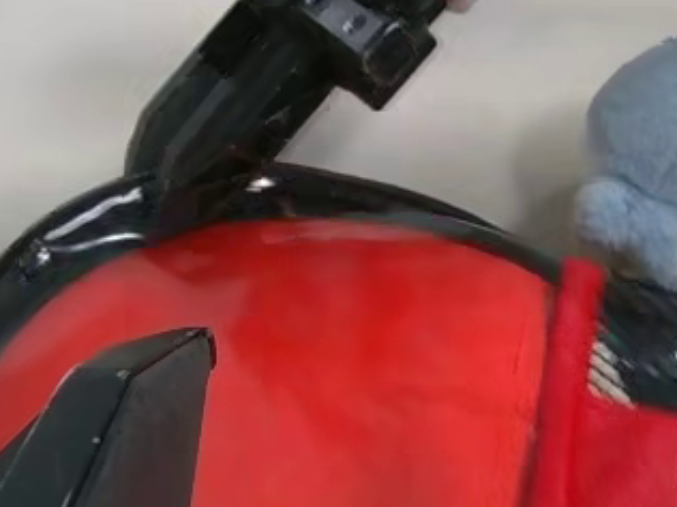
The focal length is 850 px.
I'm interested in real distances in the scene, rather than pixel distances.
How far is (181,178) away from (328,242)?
0.048 metres

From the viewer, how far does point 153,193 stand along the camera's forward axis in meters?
0.262

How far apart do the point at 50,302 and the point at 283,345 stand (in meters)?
0.069

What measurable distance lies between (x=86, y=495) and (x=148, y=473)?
14 millimetres

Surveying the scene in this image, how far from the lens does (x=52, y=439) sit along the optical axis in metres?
0.072

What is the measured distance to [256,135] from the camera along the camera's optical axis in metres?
0.251

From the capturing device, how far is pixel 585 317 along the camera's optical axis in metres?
0.237

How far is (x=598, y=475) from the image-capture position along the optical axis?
20.4 cm

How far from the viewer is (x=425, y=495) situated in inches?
8.12

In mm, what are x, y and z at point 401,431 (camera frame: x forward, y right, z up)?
(219, 17, -46)

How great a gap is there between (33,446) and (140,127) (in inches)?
8.14

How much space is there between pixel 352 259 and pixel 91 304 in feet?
0.252

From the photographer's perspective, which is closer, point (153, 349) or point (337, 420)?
point (153, 349)

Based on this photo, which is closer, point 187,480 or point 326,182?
point 187,480

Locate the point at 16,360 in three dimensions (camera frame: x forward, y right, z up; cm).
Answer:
(23.4, -8.7, -2.9)

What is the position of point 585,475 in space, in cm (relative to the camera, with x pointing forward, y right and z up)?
(20.5, 6.1, -5.5)

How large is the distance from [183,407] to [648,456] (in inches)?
5.89

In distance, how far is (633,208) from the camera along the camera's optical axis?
24.7 centimetres

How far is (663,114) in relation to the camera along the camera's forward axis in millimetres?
243

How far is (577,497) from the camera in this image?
0.200 meters

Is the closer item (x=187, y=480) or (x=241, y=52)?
(x=187, y=480)
